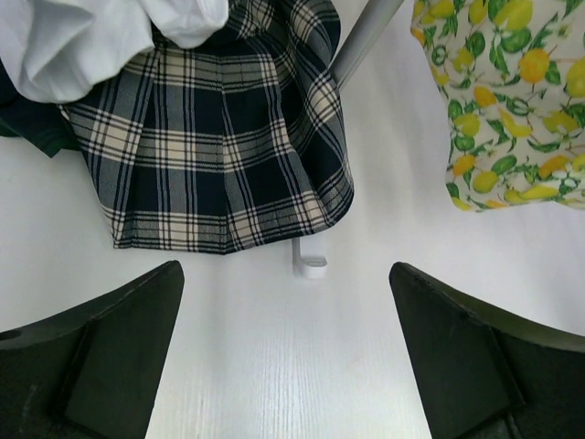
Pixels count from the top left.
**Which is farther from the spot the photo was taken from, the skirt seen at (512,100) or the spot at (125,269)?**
spot at (125,269)

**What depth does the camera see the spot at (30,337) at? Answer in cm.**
6.9

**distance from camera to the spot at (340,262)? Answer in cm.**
42.1

